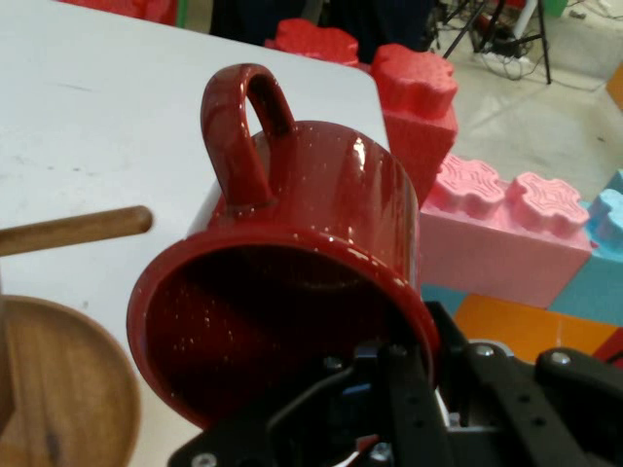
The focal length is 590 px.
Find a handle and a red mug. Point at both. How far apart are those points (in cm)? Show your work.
Handle: pixel (238, 167), depth ≈ 14.4 cm
Red mug: pixel (293, 269), depth ≈ 23.1 cm
Offset across the image ≈ 3.2 cm
Depth offset = 23.1 - 14.4 = 8.7 cm
Straight-line distance = √(offset across the image² + depth offset²) = √(3.2² + 8.7²) = 9.3 cm
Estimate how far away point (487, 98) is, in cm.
230.5
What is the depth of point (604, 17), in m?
3.316
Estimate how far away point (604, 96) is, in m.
2.588
